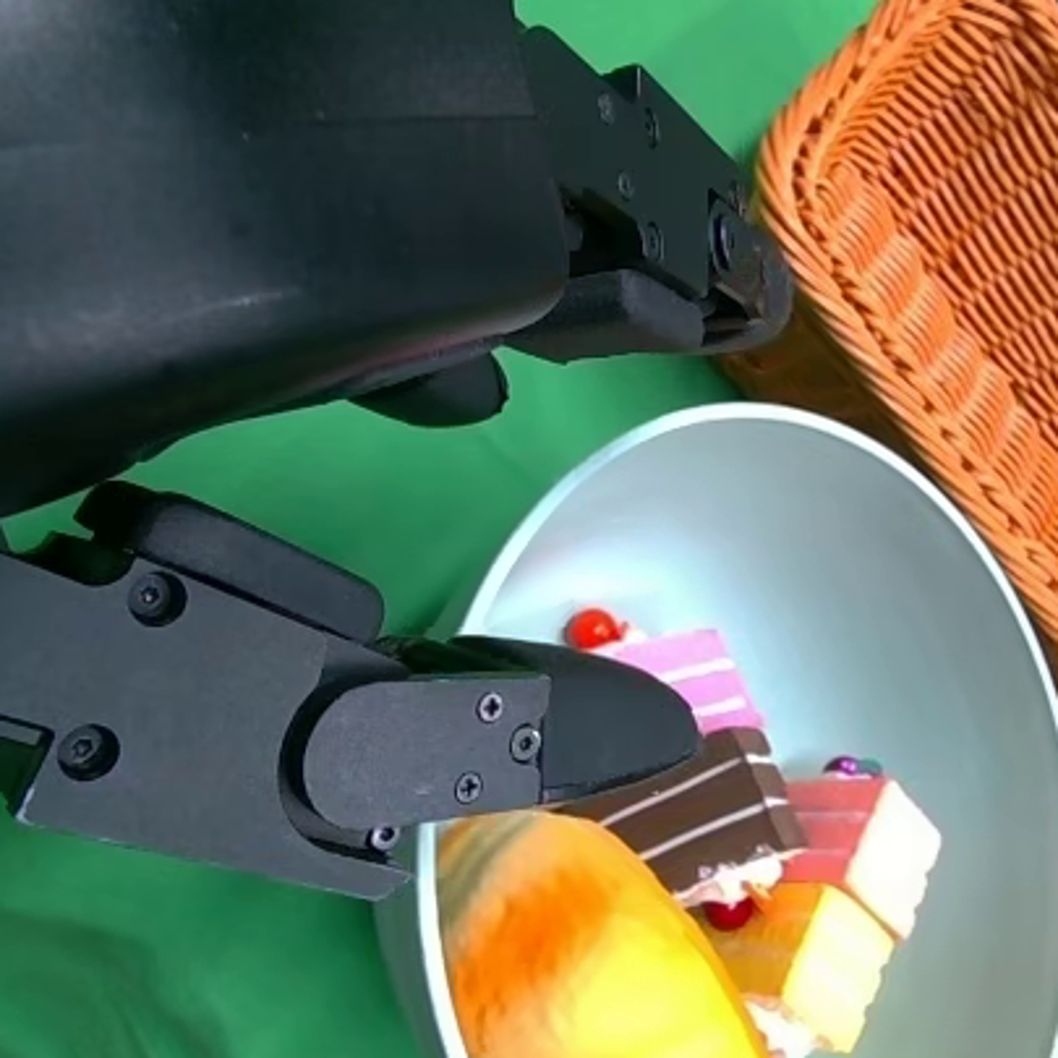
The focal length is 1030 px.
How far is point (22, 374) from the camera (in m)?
0.064
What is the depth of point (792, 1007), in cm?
24.1
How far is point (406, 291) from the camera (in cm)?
8.4
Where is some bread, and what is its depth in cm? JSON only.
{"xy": [612, 1043], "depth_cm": 17.6}
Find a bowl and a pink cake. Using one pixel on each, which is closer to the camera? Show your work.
Bowl: pixel (769, 526), depth ~ 30.5 cm
Pink cake: pixel (873, 845), depth ~ 26.4 cm
Comparison: 26.4 < 30.5
Answer: pink cake
